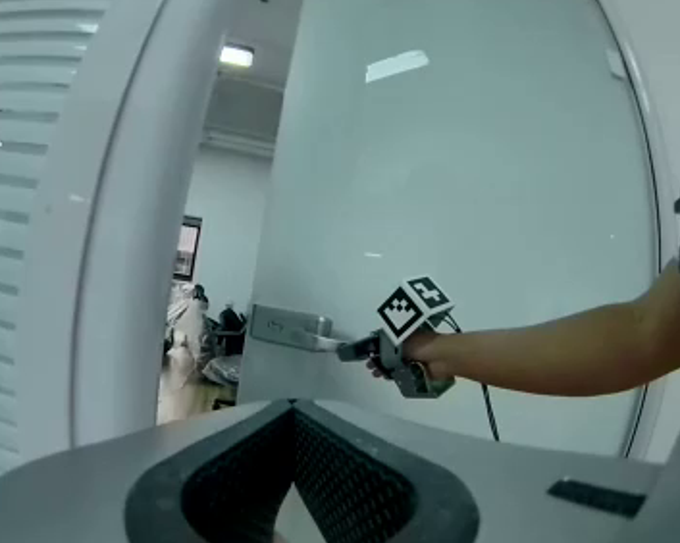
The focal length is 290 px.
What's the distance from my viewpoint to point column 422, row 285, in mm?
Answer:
412 mm
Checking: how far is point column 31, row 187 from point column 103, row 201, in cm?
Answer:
6.2 cm
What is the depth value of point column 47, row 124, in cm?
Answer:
13.0 cm
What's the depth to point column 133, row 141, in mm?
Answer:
154 mm
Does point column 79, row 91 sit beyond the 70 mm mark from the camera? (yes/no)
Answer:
yes
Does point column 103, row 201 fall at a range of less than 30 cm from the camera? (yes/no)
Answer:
yes
